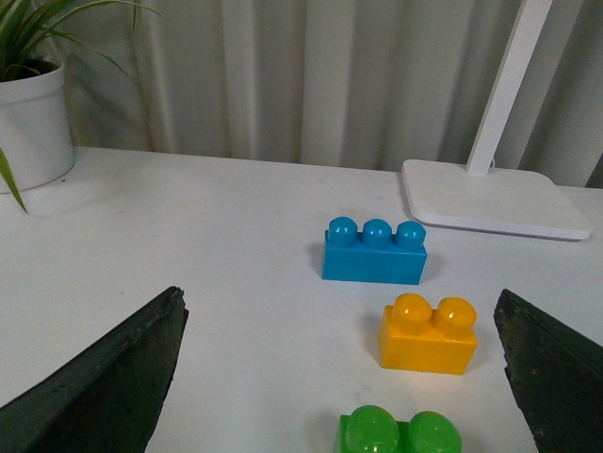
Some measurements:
Question: Does aligning the hand with the yellow block involve moving right?
A: Yes B: No
Answer: A: Yes

Question: How far left or right should I steer the arm to line up with the blue brick at [375, 255]?
A: right: 2 inches B: left: 2 inches
Answer: A: right: 2 inches

Question: how much further forward from the gripper tips to the yellow block
A: 8 inches B: 5 inches
Answer: B: 5 inches

